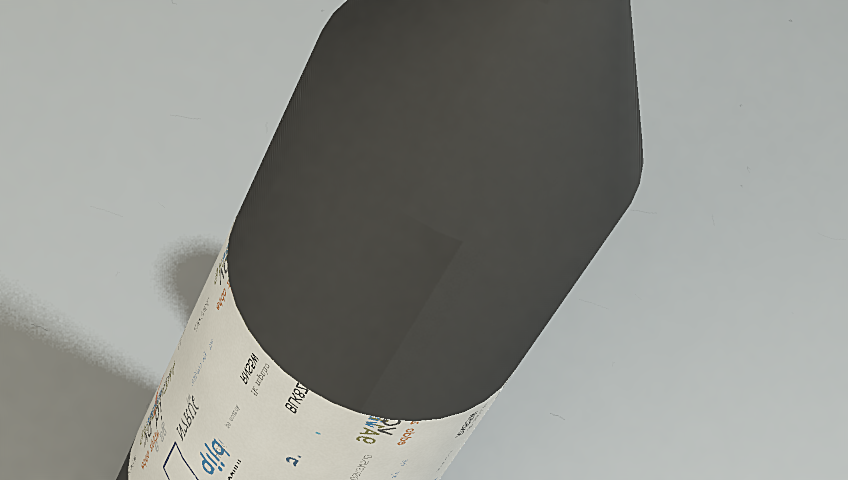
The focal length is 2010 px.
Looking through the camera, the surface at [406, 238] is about 48 centimeters away.
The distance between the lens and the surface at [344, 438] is 54 centimeters.
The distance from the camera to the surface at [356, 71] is 48 centimeters.
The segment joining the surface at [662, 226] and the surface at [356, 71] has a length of 38 centimeters.
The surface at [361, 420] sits 53 centimeters from the camera.
